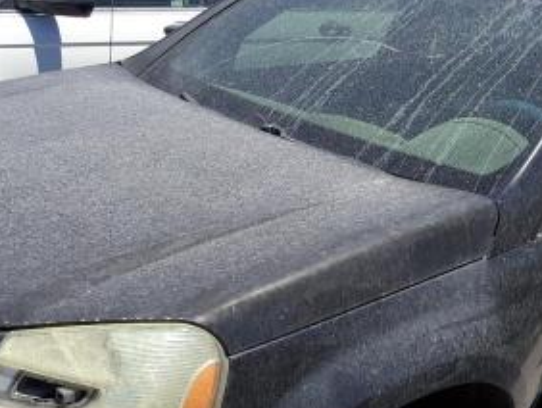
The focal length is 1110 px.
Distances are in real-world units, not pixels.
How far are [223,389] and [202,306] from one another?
0.55ft

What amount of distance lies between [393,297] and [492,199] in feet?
1.45

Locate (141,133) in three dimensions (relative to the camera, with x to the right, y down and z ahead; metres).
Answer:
(-0.36, -0.19, 3.15)

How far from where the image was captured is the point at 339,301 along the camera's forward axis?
92.7 inches

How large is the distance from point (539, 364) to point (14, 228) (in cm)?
136

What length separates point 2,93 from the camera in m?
3.60

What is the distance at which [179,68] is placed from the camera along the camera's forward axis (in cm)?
373

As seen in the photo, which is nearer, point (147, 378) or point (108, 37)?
point (147, 378)

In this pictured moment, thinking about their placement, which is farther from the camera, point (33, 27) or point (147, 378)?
point (33, 27)

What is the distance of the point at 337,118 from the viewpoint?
10.4 feet

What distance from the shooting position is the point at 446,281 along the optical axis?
2562 millimetres

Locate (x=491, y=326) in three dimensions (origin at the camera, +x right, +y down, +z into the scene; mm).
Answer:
(531, 294, 2629)

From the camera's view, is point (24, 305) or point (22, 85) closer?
point (24, 305)

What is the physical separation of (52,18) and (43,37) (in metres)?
0.14

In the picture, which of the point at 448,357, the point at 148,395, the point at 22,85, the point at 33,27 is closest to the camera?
the point at 148,395

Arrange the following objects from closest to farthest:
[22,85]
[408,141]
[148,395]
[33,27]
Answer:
1. [148,395]
2. [408,141]
3. [22,85]
4. [33,27]

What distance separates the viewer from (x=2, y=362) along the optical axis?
216cm

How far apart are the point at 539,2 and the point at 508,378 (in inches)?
45.9

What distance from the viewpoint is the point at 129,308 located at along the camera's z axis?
2199mm

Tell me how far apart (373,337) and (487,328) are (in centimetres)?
37

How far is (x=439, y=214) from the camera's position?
261 cm

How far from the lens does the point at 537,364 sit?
111 inches

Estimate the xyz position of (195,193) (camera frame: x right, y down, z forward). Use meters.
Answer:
(-0.18, -0.02, 2.71)
